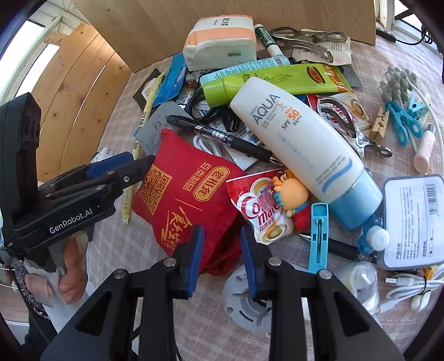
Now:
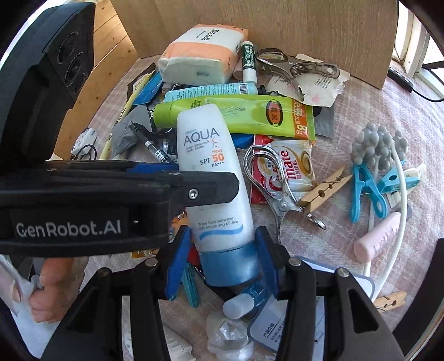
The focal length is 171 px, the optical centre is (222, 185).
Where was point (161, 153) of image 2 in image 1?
[219, 132]
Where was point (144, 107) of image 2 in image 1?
[171, 102]
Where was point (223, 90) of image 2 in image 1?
[261, 65]
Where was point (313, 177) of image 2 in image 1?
[367, 117]
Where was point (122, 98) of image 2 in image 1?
[131, 110]
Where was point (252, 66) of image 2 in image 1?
[274, 42]
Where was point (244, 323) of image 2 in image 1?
[370, 264]
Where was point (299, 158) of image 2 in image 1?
[350, 106]
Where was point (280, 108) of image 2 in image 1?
[317, 71]
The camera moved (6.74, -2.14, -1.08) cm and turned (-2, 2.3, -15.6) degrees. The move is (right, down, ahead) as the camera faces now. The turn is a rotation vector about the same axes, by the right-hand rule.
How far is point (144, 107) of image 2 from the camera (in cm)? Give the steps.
Match in image 1: (171, 102)
Lens distortion: too large to triangulate
Depth ≈ 20.6 cm
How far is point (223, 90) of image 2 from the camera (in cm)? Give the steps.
Match in image 1: (261, 65)
Lens distortion: too large to triangulate
Depth ≈ 15.3 cm
